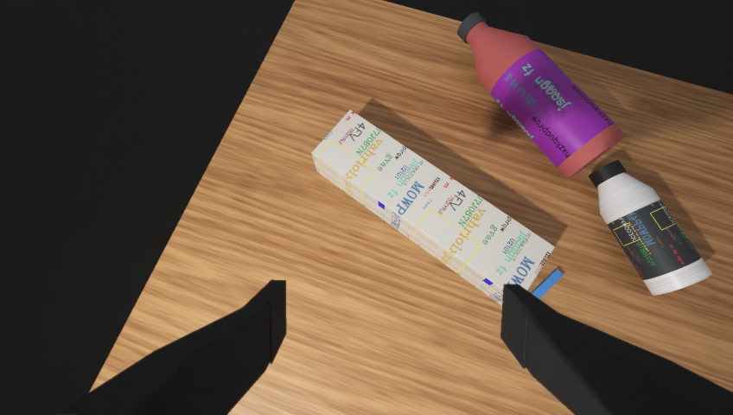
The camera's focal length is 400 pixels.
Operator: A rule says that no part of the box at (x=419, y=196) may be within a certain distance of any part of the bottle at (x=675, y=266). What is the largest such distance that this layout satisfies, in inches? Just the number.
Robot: 2.9
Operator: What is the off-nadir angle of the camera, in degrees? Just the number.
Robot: 19
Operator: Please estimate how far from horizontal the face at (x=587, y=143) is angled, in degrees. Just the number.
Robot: 32
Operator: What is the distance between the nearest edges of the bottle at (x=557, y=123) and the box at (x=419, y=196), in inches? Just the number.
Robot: 3.1
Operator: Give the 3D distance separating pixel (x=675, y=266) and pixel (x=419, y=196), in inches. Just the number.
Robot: 8.9
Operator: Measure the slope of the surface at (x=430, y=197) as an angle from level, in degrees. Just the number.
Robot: 0
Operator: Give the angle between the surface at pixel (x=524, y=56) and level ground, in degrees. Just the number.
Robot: 8
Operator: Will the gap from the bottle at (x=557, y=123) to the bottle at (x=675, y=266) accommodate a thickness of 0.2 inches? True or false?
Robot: true
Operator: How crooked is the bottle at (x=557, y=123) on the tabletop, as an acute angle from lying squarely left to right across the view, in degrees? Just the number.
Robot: 56
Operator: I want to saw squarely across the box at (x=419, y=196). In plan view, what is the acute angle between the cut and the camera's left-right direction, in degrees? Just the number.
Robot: 51
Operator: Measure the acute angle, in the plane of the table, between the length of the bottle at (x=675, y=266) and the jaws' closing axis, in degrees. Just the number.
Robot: 66
